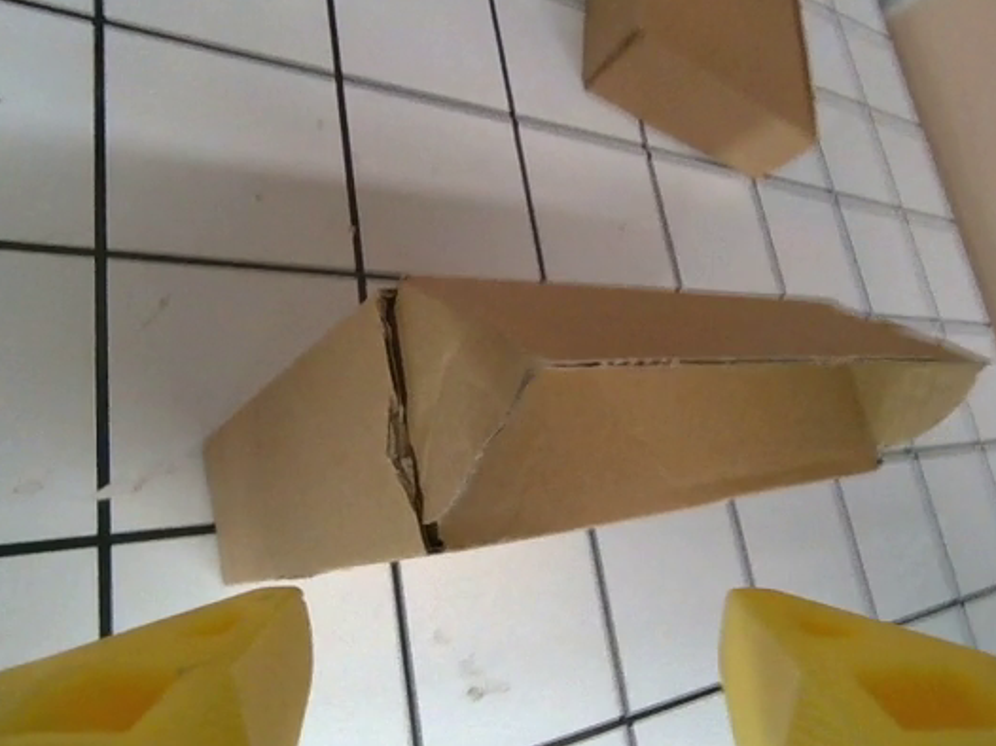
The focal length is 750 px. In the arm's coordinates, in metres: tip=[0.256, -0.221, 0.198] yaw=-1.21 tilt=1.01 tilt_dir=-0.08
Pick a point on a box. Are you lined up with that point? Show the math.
Box: pixel (692, 25)
Going straight down, the gripper lands at: (173, 652)
Error right in the picture ~ 0.215 m
Error up in the picture ~ 0.344 m
Picture right, in the arm's axes = (cos(yaw), sin(yaw)) = (cos(-1.21), sin(-1.21)) = (0.353, -0.936)
Picture up, in the arm's axes = (-sin(yaw), cos(yaw)) = (0.936, 0.353)
Move = error right * picture right + error up * picture up = 0.215 * (0.353, -0.936) + 0.344 * (0.936, 0.353) = (0.398, -0.080) m
New position = tip + move = (0.256, -0.221) + (0.398, -0.080) = (0.654, -0.301) m
Distance to move = sqrt(0.398**2 + (-0.080)**2) = 0.406 m
Lined up (within 0.02 m)? 0.406 >= 0.02, so no
